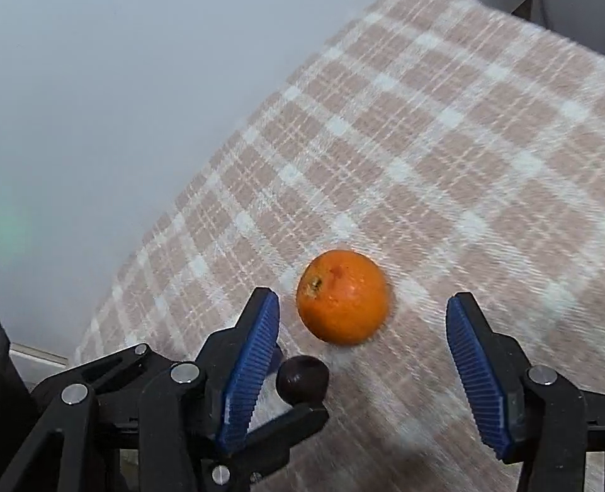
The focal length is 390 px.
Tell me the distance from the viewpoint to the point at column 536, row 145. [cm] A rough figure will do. Around 14 cm.
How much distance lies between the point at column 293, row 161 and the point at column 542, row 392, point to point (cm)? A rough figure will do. I get 18 cm.
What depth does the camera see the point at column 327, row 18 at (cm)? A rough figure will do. Roughly 24 cm from the viewpoint.
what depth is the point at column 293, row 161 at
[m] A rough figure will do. 0.22 m, roughly.
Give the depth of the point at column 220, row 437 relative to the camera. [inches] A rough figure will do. Roughly 3 in.
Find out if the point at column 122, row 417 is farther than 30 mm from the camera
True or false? True
